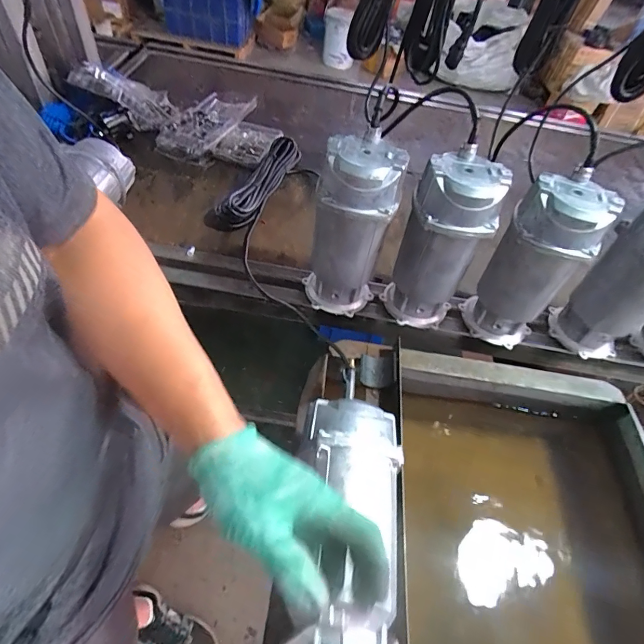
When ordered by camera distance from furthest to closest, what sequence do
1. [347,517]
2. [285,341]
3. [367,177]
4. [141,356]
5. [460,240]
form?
[285,341] > [460,240] > [367,177] > [141,356] > [347,517]

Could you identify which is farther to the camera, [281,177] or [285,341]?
[285,341]

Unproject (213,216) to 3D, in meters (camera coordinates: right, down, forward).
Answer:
(-0.242, -0.235, 0.900)

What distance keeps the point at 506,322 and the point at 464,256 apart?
18.3cm

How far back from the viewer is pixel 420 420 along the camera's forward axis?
32.46 inches

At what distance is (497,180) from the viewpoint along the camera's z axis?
58.7 centimetres

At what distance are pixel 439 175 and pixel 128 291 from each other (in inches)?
17.76

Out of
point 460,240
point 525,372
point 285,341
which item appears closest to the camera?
point 460,240

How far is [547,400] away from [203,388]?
68.5cm

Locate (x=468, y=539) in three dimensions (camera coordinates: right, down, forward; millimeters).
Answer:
(256, 379, 704)

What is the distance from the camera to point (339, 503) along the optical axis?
0.950 feet

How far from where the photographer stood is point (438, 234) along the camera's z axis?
24.03 inches

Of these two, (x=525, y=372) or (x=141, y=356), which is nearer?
(x=141, y=356)

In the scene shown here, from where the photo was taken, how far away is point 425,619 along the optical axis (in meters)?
0.658

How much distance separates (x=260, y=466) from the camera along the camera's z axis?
286 millimetres

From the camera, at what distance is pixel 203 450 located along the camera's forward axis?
292 millimetres

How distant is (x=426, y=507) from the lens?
727 millimetres

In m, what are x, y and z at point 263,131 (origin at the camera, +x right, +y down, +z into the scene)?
(-0.164, -0.537, 1.137)

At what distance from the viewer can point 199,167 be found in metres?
1.052

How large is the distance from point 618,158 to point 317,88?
106.1 centimetres

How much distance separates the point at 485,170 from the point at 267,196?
52.8cm

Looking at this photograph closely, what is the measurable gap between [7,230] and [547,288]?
2.239ft

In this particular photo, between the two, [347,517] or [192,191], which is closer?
[347,517]
